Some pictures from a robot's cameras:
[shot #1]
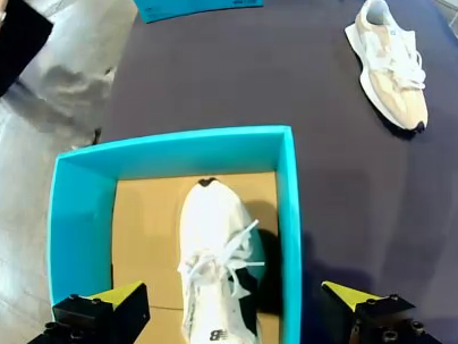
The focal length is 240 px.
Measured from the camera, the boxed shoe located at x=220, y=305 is 223 mm away.
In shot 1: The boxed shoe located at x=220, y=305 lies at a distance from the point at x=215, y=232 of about 83 mm.
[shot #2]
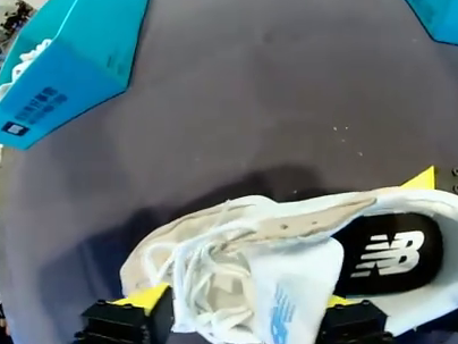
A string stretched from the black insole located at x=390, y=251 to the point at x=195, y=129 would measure 215 mm.
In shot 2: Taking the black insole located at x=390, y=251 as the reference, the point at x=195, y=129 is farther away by 116 mm.
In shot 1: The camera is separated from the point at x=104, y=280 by 328 mm.
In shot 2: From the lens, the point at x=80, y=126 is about 332 mm away.
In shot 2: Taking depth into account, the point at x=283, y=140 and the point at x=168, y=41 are 229 mm apart.
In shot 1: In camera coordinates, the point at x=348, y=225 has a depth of 324 mm.
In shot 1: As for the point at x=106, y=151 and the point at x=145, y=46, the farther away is the point at x=145, y=46.
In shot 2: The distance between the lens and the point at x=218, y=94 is 253 mm.
